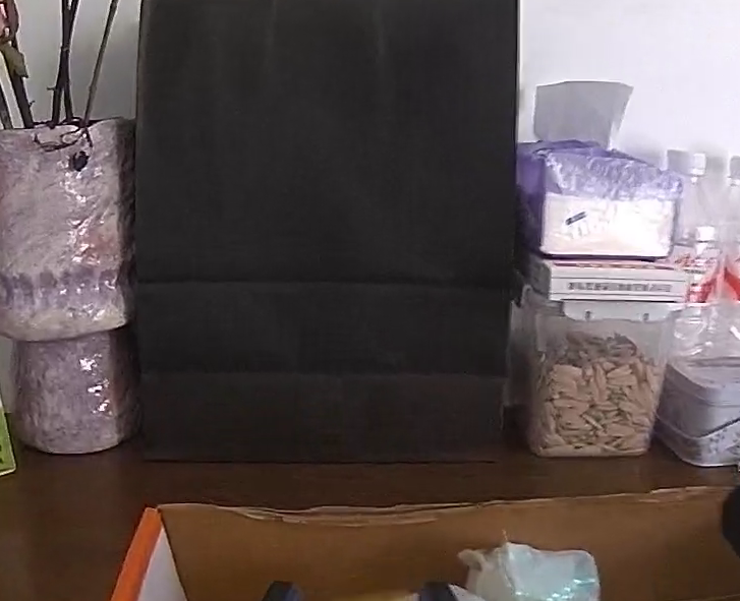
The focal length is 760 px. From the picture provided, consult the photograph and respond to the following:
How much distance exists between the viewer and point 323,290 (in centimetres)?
50.8

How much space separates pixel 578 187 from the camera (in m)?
0.472

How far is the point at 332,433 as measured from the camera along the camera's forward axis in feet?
1.719

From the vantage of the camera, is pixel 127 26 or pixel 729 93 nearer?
pixel 127 26

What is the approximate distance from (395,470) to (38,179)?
1.033ft

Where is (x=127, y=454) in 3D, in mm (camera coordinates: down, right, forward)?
(110, -178, 530)

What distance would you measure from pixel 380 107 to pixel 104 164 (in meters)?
0.188

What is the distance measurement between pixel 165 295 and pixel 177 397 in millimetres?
73

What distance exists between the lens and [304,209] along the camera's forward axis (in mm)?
499

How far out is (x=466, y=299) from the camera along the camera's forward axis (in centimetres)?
50.6

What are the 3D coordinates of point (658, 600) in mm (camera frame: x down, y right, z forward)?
(149, 149, 347)

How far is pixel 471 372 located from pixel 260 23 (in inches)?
10.88

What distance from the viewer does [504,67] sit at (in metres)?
0.471

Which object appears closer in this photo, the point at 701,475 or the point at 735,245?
the point at 701,475

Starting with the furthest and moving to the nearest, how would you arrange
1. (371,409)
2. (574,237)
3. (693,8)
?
(693,8)
(371,409)
(574,237)

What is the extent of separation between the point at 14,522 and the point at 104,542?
0.236ft

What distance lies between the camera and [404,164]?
49.2 cm

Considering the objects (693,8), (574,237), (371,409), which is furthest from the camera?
(693,8)

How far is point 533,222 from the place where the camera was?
1.603 feet

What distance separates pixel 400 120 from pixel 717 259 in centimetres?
29.2

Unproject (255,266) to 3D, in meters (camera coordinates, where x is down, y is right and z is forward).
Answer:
(-0.023, -0.076, 0.505)

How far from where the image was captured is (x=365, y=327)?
512 mm

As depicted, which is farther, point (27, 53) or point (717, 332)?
point (717, 332)
